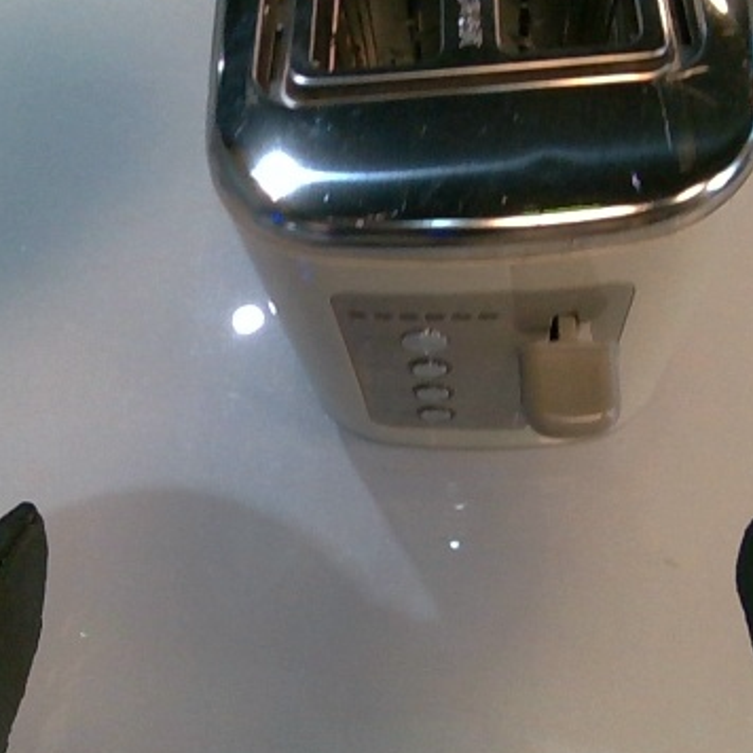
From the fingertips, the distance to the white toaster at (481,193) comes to 12.5 centimetres.
